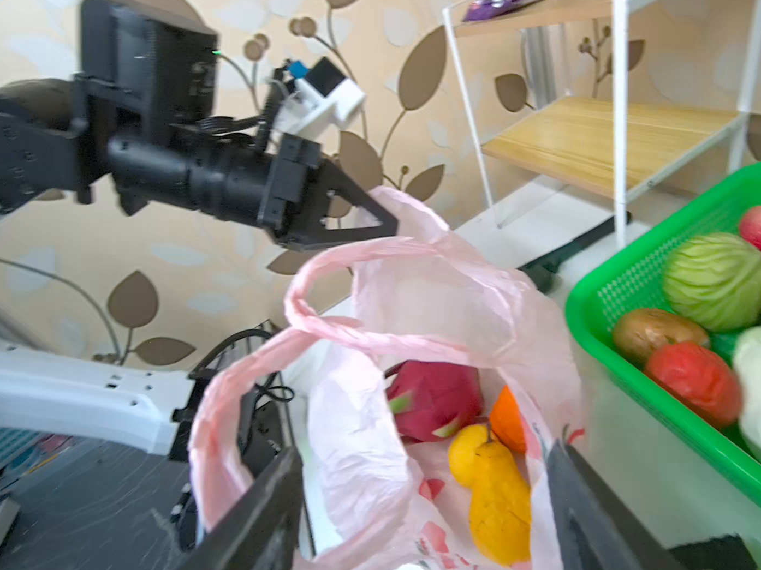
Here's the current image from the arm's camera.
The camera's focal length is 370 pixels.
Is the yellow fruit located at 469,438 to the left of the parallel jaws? No.
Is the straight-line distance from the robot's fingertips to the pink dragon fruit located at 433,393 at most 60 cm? Yes.
